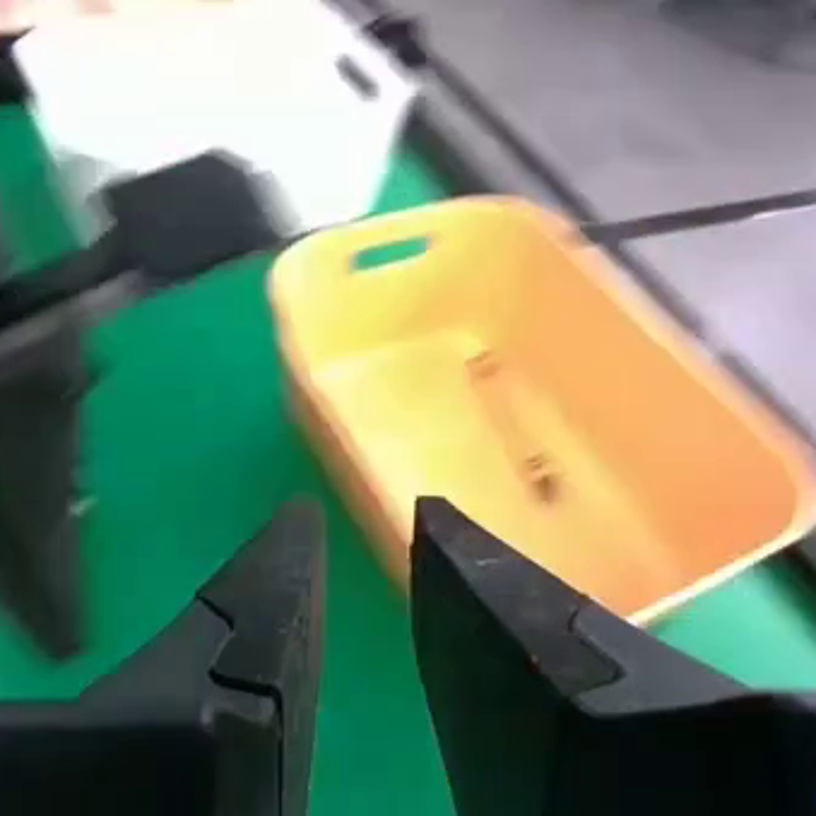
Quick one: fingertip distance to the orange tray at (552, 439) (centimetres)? 29.5 centimetres
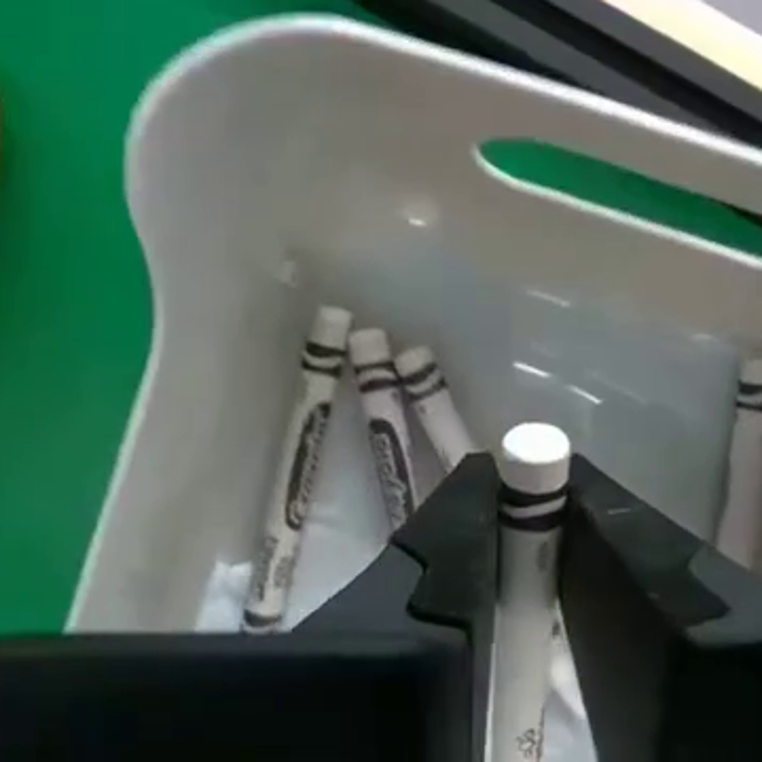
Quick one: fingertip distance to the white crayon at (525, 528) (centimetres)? 1.3 centimetres
